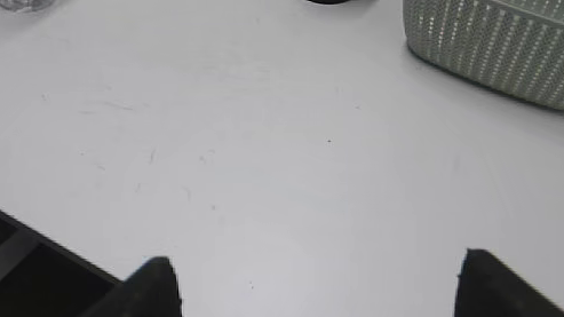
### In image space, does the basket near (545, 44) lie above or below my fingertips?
above

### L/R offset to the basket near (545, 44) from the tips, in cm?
right 17.9 centimeters

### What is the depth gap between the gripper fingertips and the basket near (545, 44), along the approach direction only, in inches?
13.2 inches

